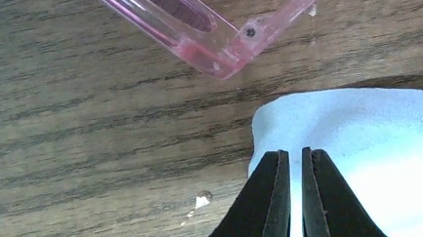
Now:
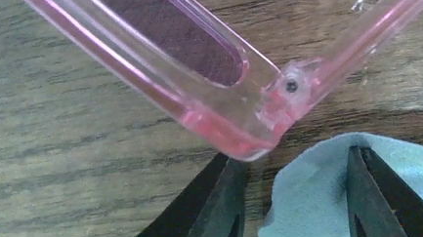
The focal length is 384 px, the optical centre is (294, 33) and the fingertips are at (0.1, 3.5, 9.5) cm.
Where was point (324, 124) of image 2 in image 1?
[280, 80]
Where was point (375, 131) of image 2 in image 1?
[323, 84]
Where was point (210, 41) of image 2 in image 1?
[185, 8]
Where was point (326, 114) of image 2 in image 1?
[282, 71]
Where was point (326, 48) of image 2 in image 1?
[278, 10]
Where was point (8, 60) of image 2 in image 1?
[2, 33]
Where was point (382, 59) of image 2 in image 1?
[326, 25]
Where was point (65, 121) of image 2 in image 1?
[55, 85]
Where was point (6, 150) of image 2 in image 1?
[0, 114]
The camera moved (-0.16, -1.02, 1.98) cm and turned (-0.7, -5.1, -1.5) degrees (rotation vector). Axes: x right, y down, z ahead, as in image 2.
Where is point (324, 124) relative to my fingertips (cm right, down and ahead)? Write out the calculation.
Match in image 1: (280, 80)
Lens distortion: small
Without the rotation = (280, 80) rotated by (0.7, 5.1, 1.5) degrees = (313, 75)
Parallax in y = 75 - 124 = -49 px
Pixels from centre = 75 - 33 = 42 px
Depth = (focal length * move down - pixels from centre * move ahead) / parallax = (384 * (-1.02) - 42 * 1.98) / (-49) = (-391.68 - 83.16) / (-49) = -474.84 / (-49) = 9.7 cm
Right of the camera = (x - centre x) * depth / focal length = (324 - 294) * 9.7 / 384 = 0.8 cm
Down from the camera = (y - centre y) * depth / focal length = (124 - 33) * 9.7 / 384 = 2.3 cm
Offset = (right, down, depth) - fingertips = (0.8, 2.3, 9.7) - (0.1, 3.5, 9.5) = (0.7, -1.2, 0.2) cm
Between the fingers? maybe
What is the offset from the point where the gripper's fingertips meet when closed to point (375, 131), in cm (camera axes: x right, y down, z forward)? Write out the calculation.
Match in image 1: (323, 84)
Lens distortion: small
Without the rotation = (323, 84) rotated by (0.7, 5.1, 1.5) degrees = (356, 81)
Parallax in y = 81 - 131 = -50 px
Pixels from centre = 81 - 33 = 48 px
Depth = (focal length * move down - pixels from centre * move ahead) / parallax = (384 * (-1.02) - 48 * 1.98) / (-50) = (-391.68 - 95.04) / (-50) = -486.72 / (-50) = 9.7 cm
Right of the camera = (x - centre x) * depth / focal length = (375 - 294) * 9.7 / 384 = 2.0 cm
Down from the camera = (y - centre y) * depth / focal length = (131 - 33) * 9.7 / 384 = 2.5 cm
Offset = (right, down, depth) - fingertips = (2.0, 2.5, 9.7) - (0.1, 3.5, 9.5) = (1.9, -1.0, 0.2) cm
Between the fingers? maybe
